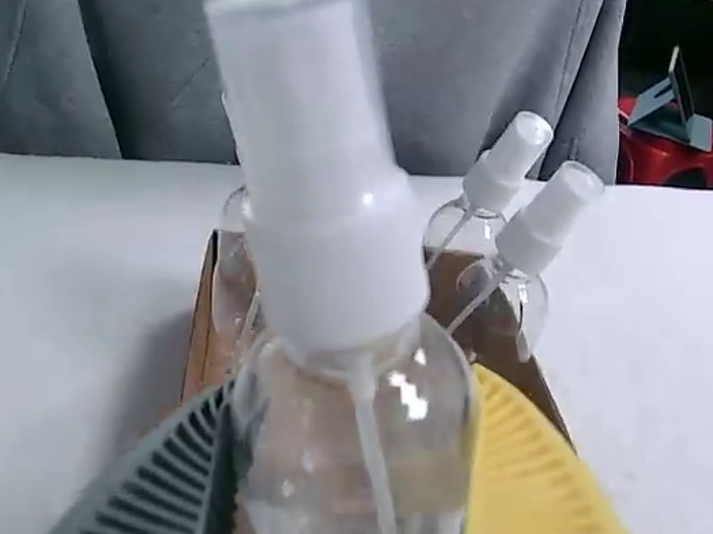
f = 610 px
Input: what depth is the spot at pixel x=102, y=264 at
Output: Approximately 37.3 cm
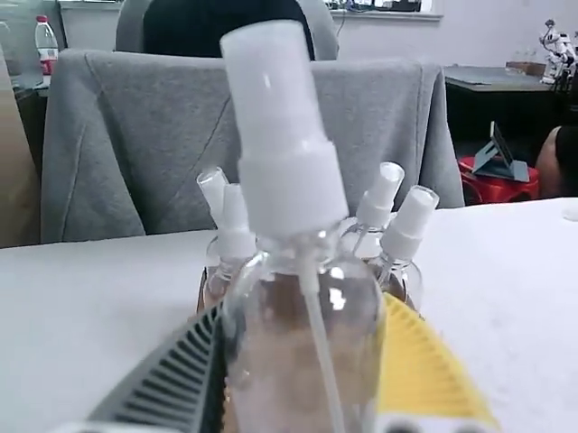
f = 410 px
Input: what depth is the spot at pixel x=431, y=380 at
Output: Approximately 11.6 cm
